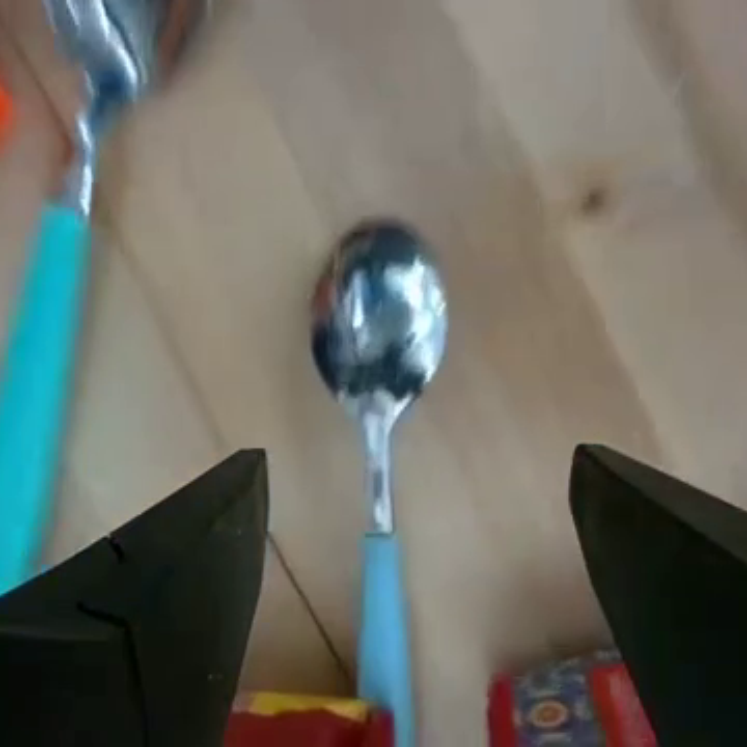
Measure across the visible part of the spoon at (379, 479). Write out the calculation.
Real size: about 11.5 cm
Edges: (379, 223), (379, 704)
Size in pixels = 704 - 223 = 481 px
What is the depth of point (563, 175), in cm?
14.5
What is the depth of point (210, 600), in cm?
7.7
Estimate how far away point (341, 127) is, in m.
0.150
